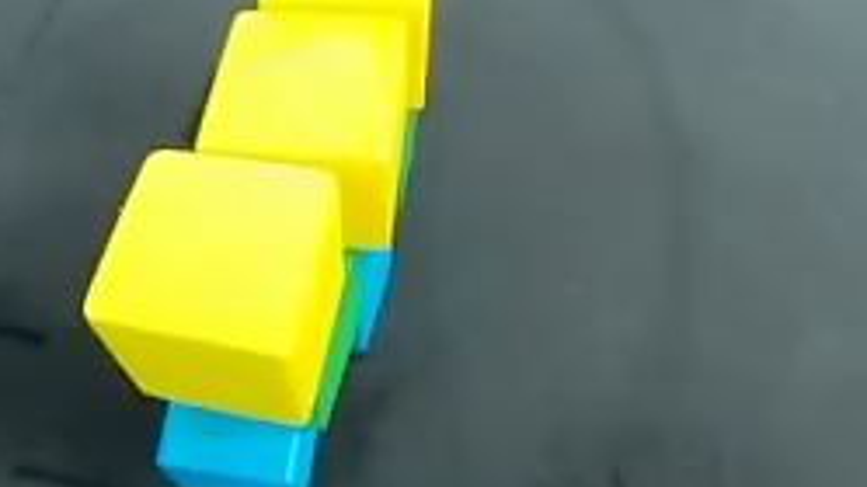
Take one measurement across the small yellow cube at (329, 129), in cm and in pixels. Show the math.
Actual size ~ 3.2 cm
Opposite edges: (202, 116), (403, 138)
Size in pixels = sqrt((403 - 202)**2 + (138 - 116)**2) = 202 px
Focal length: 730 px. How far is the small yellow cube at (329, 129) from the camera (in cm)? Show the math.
Distance from the camera = focal length * actual size / size in pixels = 730 * 3.2 / 202 = 11.6 cm
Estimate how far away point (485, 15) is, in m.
0.24
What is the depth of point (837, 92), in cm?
21.7
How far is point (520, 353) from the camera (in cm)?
18.5
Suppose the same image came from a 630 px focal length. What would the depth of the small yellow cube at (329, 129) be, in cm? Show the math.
Distance from the camera = focal length * actual size / size in pixels = 630 * 3.2 / 202 = 10.0 cm
